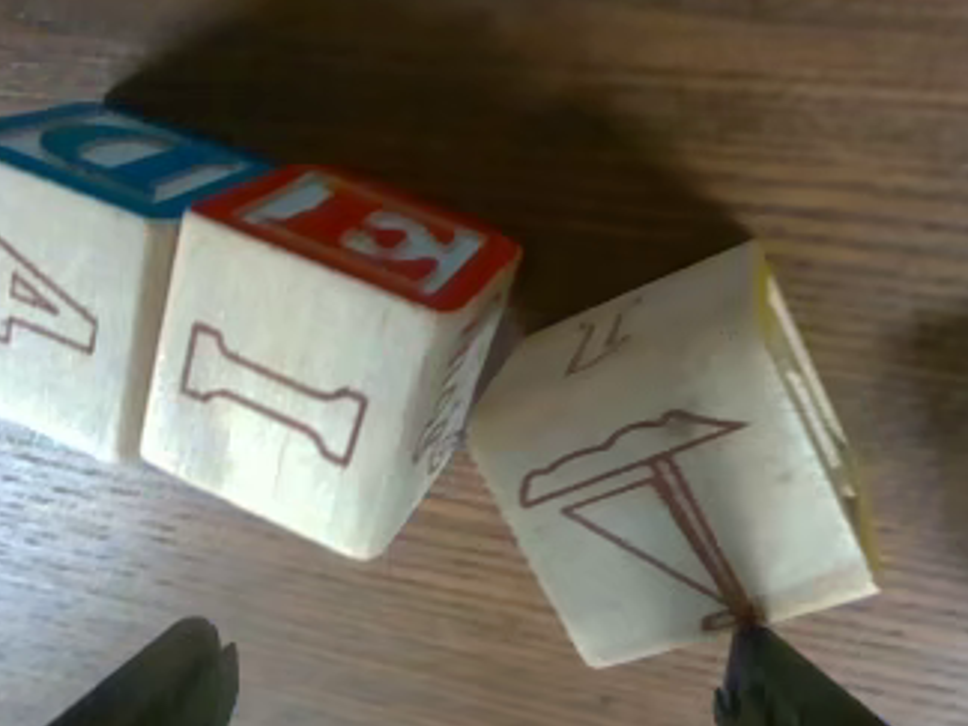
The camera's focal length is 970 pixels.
For the fingers to point right at the pale block at <336, 303>, the wrist-cam view says move up.
Horizontally, the pale block at <336, 303> is offset from the gripper to the left.
